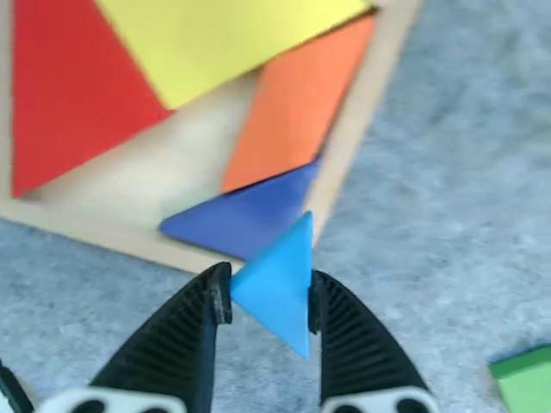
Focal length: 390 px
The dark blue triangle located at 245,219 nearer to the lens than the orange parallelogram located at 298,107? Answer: No
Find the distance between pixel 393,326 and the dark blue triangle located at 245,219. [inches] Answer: Close to 3.4 in.
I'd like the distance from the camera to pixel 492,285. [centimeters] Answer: Estimated at 16.5 cm.
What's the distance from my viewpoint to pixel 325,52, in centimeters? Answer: 11.6 cm or so.
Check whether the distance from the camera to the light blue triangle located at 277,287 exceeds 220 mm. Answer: No
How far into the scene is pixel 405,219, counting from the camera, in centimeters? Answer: Estimated at 15.1 cm.
